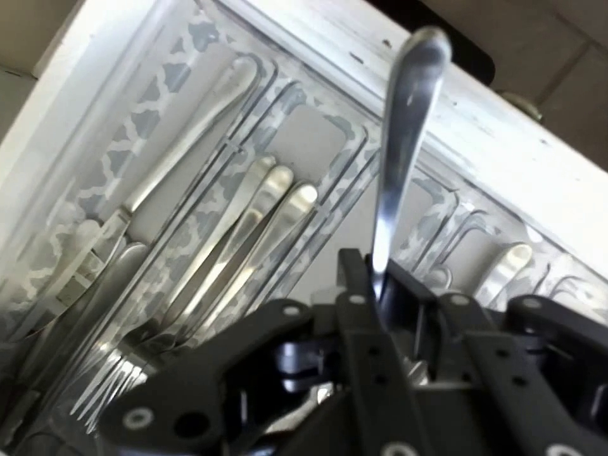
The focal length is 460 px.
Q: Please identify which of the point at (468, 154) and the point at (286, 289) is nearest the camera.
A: Between the point at (468, 154) and the point at (286, 289), the one that comes first in depth is the point at (468, 154).
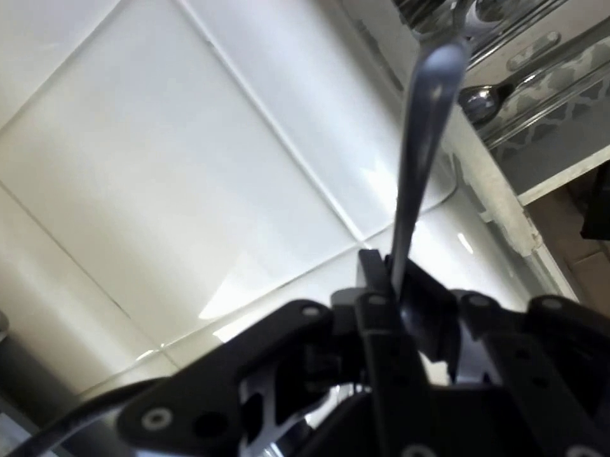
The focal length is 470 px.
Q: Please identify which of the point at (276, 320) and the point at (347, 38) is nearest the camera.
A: Between the point at (276, 320) and the point at (347, 38), the one that comes first in depth is the point at (276, 320).
